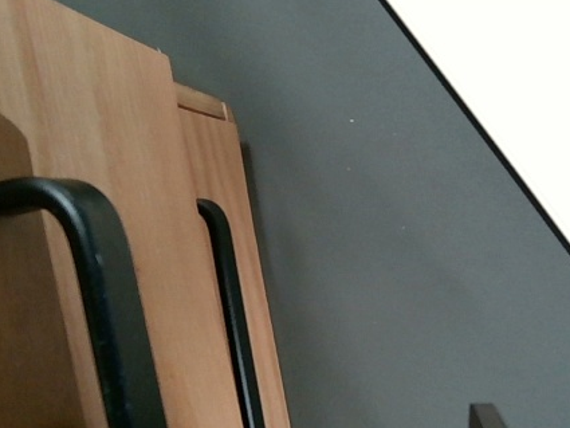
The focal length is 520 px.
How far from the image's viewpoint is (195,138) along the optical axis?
33.4cm

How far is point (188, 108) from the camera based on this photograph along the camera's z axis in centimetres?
34.4

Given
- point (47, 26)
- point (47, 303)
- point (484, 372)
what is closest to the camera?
point (47, 303)

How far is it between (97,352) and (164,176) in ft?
0.41

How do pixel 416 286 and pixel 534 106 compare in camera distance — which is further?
pixel 416 286

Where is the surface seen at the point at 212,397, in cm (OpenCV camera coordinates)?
(-3.2, 8.3, 23.4)

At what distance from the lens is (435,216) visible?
14.17 inches

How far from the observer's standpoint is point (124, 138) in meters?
0.21

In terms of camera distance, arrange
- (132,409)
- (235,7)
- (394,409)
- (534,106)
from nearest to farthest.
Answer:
(132,409) → (534,106) → (394,409) → (235,7)

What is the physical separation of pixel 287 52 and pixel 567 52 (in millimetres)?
196

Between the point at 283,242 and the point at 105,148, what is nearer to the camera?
the point at 105,148

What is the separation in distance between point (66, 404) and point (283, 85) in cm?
29.4

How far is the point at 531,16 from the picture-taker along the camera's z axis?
32.9 centimetres

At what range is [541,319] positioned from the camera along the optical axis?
1.104 feet

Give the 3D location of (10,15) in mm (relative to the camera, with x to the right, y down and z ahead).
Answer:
(-85, -62, 174)

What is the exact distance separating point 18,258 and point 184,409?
3.80 inches

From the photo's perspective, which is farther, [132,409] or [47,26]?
[47,26]

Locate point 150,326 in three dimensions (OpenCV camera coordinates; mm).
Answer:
(-51, 43, 204)

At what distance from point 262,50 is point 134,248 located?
241 mm

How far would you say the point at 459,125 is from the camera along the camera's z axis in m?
0.35

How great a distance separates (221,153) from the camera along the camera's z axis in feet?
1.19

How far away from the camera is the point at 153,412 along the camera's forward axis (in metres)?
0.12

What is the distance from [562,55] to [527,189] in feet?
0.30
